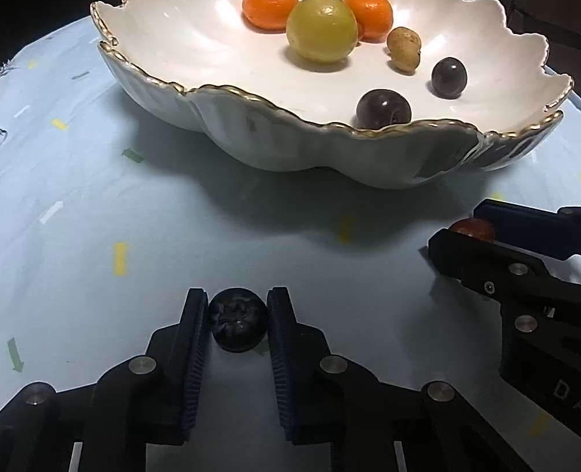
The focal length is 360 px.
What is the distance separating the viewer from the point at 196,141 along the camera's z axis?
0.176 m

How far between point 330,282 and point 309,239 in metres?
0.021

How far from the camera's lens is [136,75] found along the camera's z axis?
0.350ft

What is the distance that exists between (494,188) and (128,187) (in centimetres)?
19.5

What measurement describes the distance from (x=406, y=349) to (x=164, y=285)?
0.096 metres

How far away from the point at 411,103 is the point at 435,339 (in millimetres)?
145

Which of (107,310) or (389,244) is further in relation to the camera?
(389,244)

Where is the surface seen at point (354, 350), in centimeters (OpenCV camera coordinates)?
(2.4, 4.2, 12.2)

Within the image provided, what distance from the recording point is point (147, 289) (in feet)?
0.415

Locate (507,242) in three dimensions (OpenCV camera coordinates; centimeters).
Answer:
(10.1, 0.5, 14.1)

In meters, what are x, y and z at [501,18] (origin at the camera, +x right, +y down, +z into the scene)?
(0.169, -0.156, 0.194)

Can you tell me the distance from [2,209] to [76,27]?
0.252 meters

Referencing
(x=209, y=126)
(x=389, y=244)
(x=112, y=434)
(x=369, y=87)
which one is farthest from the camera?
(x=369, y=87)

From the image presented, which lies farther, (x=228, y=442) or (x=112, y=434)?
(x=228, y=442)

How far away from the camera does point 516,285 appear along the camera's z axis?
9.2 centimetres

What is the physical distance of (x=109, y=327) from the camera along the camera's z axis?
116mm

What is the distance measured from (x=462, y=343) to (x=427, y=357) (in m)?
0.017

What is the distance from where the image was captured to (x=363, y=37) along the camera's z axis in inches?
9.59

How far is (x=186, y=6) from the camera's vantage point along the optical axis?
21.1 cm

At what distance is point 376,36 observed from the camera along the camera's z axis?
9.55 inches

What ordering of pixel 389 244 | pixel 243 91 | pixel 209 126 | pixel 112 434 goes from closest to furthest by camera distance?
pixel 112 434 < pixel 243 91 < pixel 209 126 < pixel 389 244

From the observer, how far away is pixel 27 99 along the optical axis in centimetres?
19.2

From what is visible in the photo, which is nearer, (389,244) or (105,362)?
(105,362)
